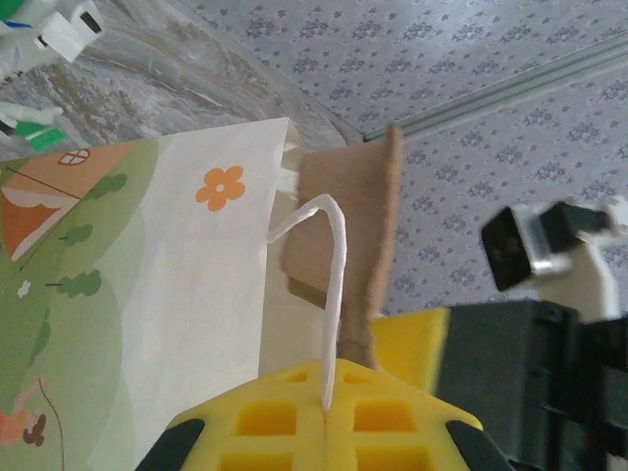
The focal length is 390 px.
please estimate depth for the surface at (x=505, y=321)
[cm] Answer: About 14.9 cm.
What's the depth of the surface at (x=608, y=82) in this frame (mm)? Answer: About 694 mm.
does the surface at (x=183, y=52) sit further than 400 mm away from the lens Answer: Yes.
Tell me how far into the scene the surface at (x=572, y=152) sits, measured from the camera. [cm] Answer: About 71.2 cm.
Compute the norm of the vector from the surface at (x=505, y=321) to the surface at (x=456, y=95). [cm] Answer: About 78.5 cm.
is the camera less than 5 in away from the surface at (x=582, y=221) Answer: No.
